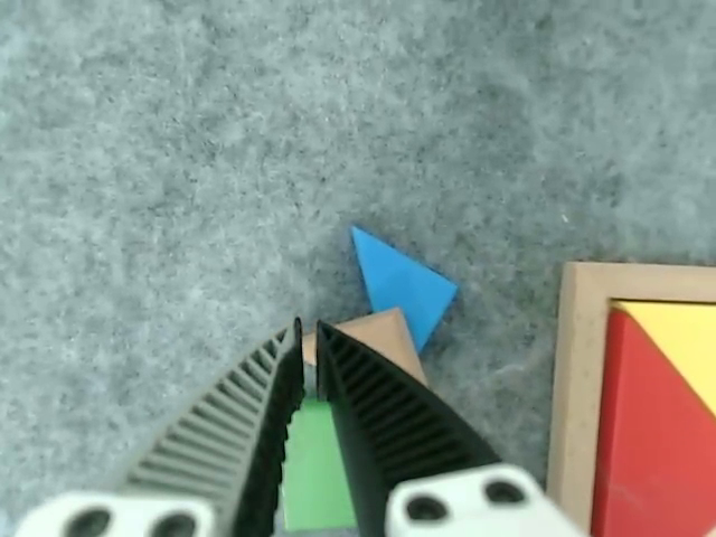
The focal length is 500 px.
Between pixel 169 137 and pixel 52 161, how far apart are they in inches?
1.31

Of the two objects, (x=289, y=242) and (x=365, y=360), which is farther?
(x=289, y=242)

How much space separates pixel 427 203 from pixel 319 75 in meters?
0.048

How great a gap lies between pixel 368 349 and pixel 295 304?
0.040m

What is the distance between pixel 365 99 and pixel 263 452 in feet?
0.329

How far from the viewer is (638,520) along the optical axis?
0.483 feet

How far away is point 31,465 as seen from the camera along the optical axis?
0.481 feet

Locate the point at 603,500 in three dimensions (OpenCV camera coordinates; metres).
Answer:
(0.072, 0.066, 0.147)

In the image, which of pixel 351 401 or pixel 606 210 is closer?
pixel 351 401

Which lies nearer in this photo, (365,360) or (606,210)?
(365,360)

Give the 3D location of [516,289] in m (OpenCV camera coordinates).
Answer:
(0.048, 0.005, 0.150)

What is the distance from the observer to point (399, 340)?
0.430 ft

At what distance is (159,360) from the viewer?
5.75 inches

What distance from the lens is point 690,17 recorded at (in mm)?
149

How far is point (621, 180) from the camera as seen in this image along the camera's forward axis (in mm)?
150

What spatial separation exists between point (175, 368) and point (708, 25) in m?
0.188

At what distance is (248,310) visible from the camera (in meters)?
0.146

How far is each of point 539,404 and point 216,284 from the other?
10.2 centimetres

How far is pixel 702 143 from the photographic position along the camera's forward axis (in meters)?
0.151

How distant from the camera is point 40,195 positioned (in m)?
0.142

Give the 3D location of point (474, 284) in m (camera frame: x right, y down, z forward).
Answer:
(0.035, 0.004, 0.149)
